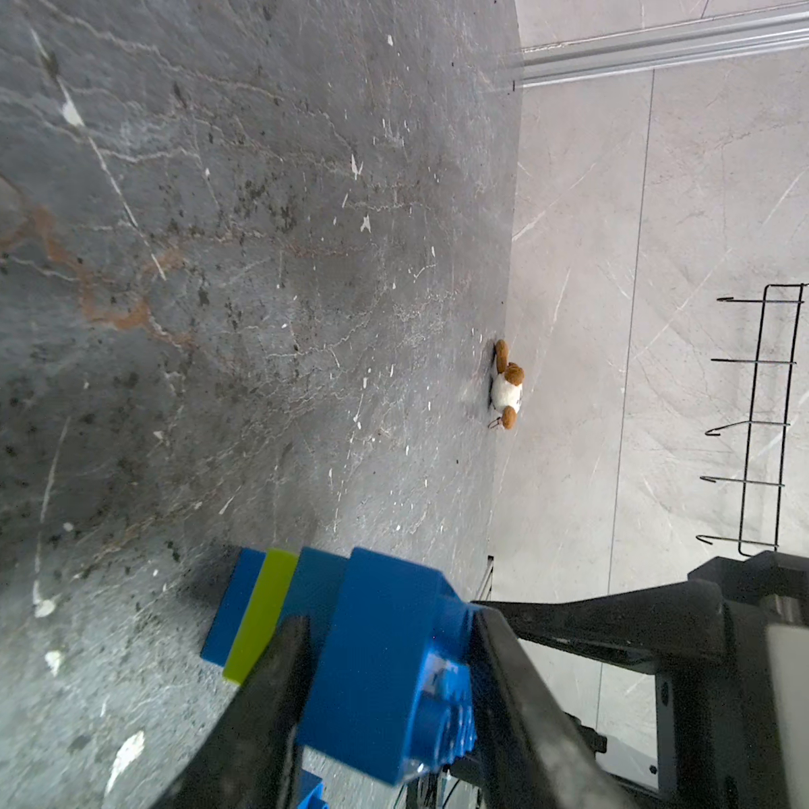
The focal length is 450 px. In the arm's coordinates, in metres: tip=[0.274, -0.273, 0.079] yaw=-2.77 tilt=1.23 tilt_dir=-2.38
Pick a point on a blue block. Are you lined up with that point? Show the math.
Blue block: pixel (236, 596)
Where the gripper would land if it went straight down: (390, 643)
Offset right in the picture ≈ 0.024 m, ignoring height (the point only appears left of the landing spot because of the viewpoint)
Offset up in the picture ≈ -0.016 m, ignoring height (the point only appears above the landing spot because of the viewpoint)
Picture right, in the arm's axes = (cos(yaw), sin(yaw)) = (cos(-2.77), sin(-2.77)) = (-0.932, -0.363)
Picture up, in the arm's axes = (-sin(yaw), cos(yaw)) = (0.363, -0.932)
Move = offset right × picture right + offset up × picture up = 0.024 × (-0.932, -0.363) + (-0.016) × (0.363, -0.932) = (-0.028, 0.006) m
Goal = tip + move = (0.274, -0.273) + (-0.028, 0.006) = (0.246, -0.267) m
Length of the move = √((-0.028)² + 0.006²) = 0.029 m
Lined up (within 0.02 m)? 0.029 ≥ 0.02, so no
